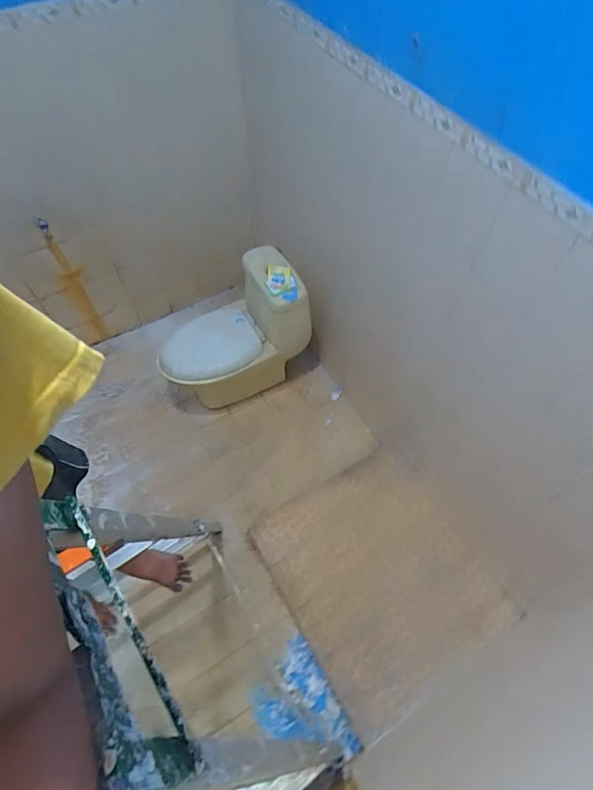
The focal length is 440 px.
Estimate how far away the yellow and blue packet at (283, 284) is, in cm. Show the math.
Opposite edges: (285, 266), (286, 302)
Actual size: about 15.0 cm
Apparent size = sqrt((286 - 285)^2 + (302 - 266)^2) = 36 px
Distance = focal length * actual size / apparent size = 440 * 15.0 / 36 = 183.3 cm
